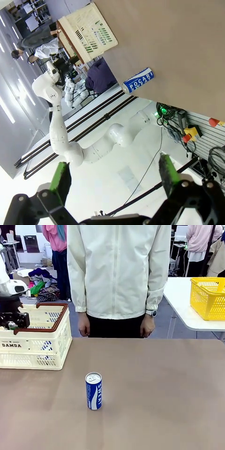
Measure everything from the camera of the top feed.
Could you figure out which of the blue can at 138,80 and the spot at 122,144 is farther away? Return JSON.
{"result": "spot at 122,144"}
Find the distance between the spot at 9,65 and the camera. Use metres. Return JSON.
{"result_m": 4.688}
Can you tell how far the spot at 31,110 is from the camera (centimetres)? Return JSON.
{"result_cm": 452.6}
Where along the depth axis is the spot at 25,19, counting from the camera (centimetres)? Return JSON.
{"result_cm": 681.9}
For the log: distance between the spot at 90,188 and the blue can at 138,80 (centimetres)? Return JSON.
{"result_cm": 112.5}
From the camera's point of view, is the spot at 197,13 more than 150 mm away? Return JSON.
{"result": true}
